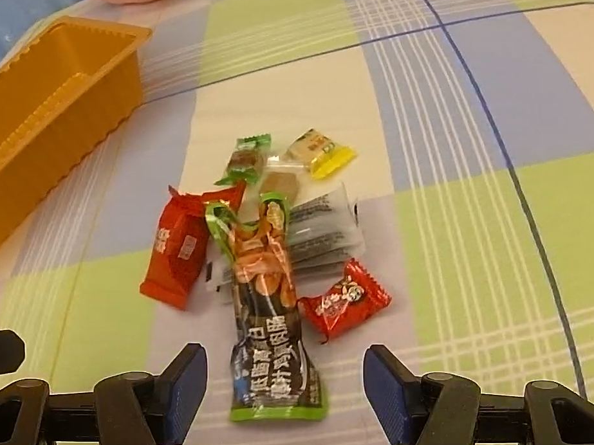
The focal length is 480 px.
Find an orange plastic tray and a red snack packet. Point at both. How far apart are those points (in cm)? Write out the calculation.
Orange plastic tray: pixel (40, 124), depth ~ 33.0 cm
Red snack packet: pixel (358, 295), depth ~ 22.4 cm
Gap across the image ~ 25.1 cm
Depth gap = 33.0 - 22.4 = 10.6 cm
Total distance = sqrt(gap across the image**2 + depth gap**2) = sqrt(25.1**2 + 10.6**2) = 27.2 cm
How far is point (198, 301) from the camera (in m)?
0.270
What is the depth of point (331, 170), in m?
0.295
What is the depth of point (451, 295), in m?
0.226
